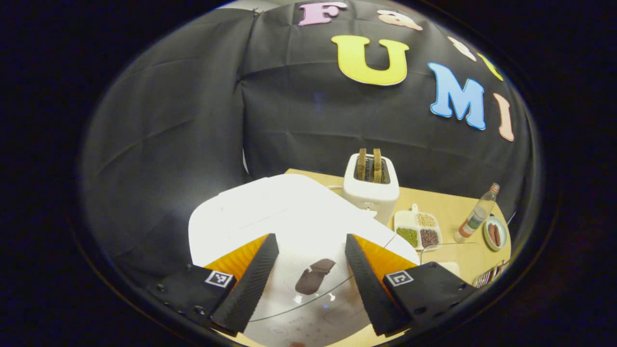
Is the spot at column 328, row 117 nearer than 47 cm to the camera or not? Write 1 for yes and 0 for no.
0
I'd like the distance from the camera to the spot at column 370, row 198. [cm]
30.9 cm
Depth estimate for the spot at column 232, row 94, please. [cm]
63.4 cm
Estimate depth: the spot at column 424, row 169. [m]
0.552 m
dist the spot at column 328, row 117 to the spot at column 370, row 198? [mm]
460 mm
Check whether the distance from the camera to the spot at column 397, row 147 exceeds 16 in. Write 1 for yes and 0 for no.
1
